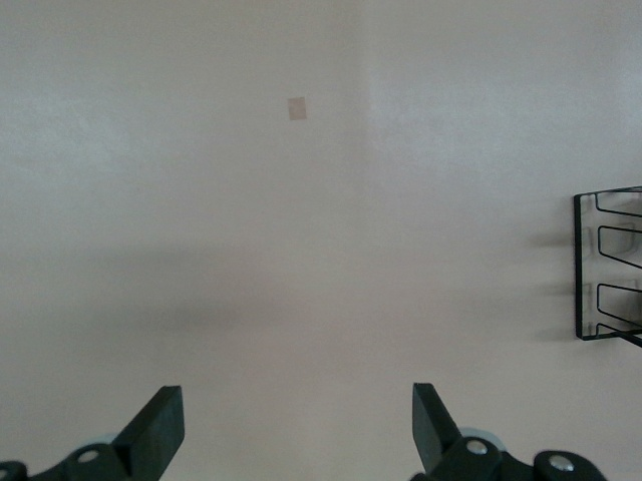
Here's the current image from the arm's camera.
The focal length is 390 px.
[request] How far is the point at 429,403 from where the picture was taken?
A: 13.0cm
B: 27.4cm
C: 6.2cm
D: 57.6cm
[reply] A
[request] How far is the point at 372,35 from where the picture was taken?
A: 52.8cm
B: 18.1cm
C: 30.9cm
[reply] A
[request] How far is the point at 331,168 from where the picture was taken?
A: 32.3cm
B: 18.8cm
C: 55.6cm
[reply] C
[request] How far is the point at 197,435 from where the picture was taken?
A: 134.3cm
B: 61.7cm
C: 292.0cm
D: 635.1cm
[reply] B
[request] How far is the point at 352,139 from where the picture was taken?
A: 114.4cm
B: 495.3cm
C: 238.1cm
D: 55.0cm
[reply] D
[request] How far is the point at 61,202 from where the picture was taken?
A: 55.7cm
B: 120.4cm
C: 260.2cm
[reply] A
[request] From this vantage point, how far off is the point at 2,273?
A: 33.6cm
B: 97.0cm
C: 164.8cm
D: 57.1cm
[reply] D
